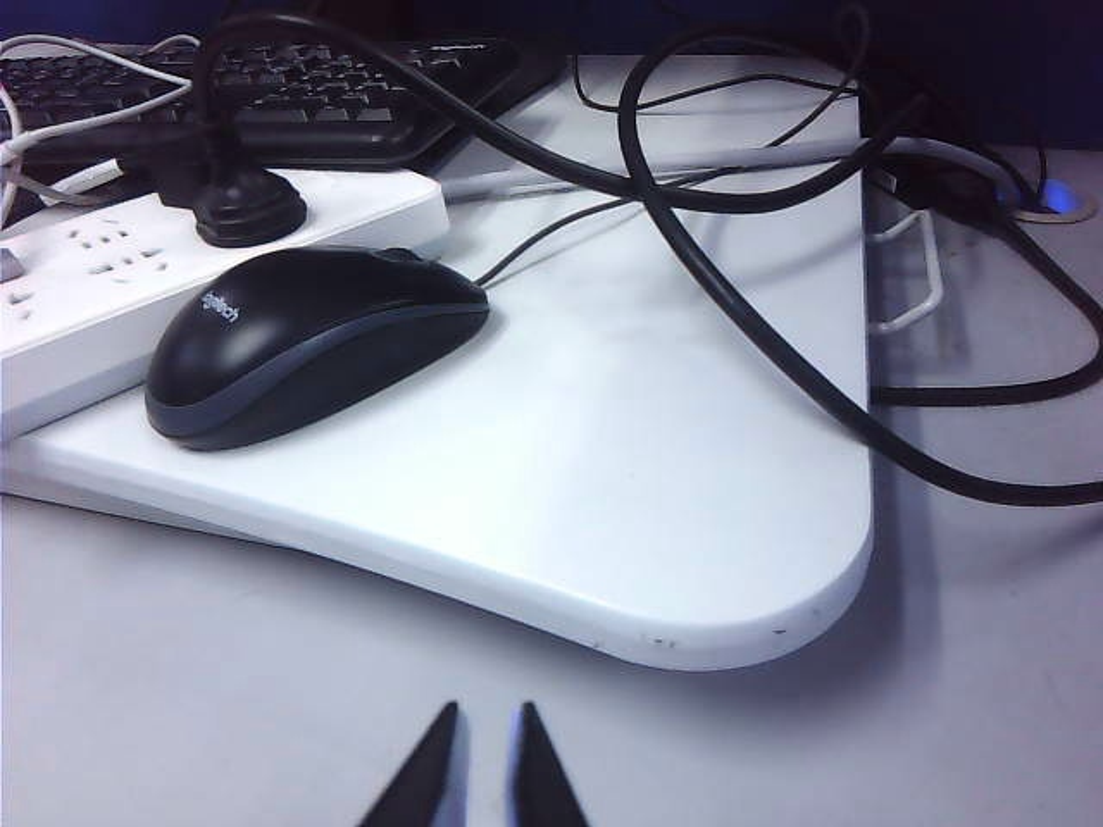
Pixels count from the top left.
- the mouse - width: 56 millimetres
- the mouse real-world length: 100 millimetres
